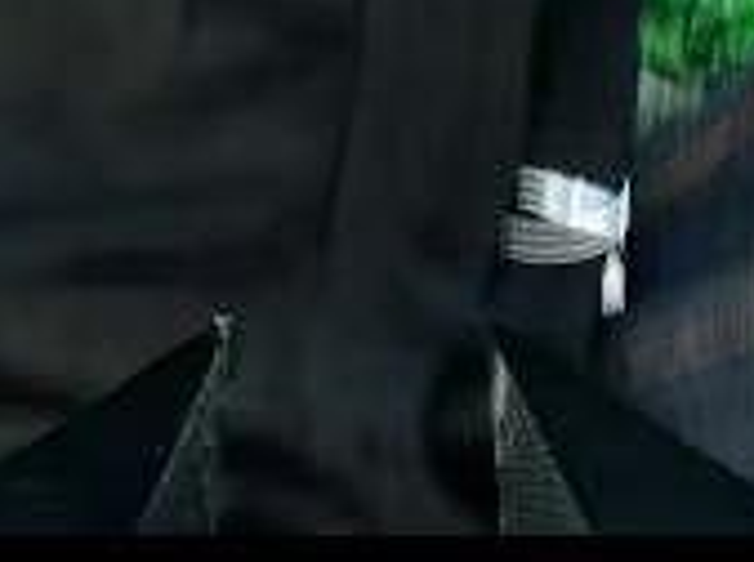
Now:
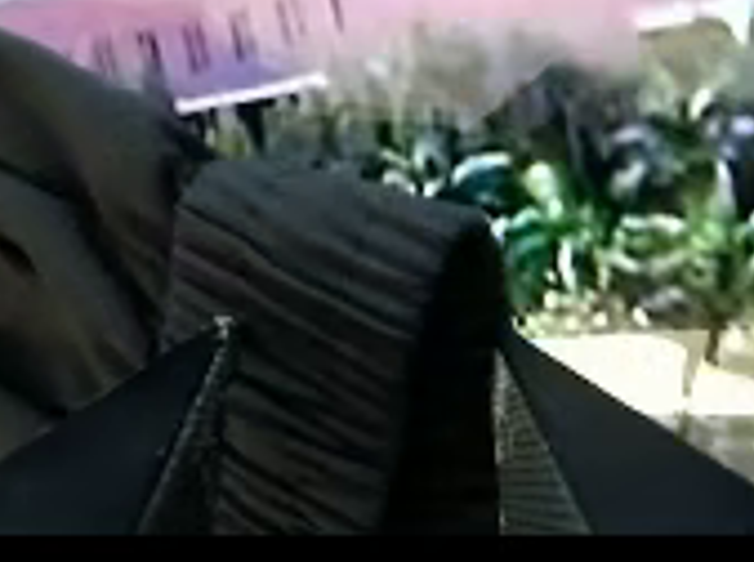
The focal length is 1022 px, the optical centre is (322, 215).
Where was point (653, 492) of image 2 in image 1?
on the gripper
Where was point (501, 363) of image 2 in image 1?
on the gripper
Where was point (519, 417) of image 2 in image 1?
on the gripper
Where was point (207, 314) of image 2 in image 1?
moved
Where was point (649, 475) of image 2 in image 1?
on the gripper
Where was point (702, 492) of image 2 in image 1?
on the gripper
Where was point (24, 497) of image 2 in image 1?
on the gripper
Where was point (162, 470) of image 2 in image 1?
on the gripper
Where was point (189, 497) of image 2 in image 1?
on the gripper
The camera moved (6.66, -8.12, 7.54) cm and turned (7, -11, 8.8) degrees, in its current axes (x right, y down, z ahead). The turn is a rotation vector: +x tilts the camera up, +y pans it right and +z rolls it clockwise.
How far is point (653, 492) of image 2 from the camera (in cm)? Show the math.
Match in image 1: it moves with the camera, so can't triangulate
Estimated depth: about 10.9 cm
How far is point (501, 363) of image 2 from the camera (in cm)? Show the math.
Match in image 1: it moves with the camera, so can't triangulate
Estimated depth: about 14.9 cm
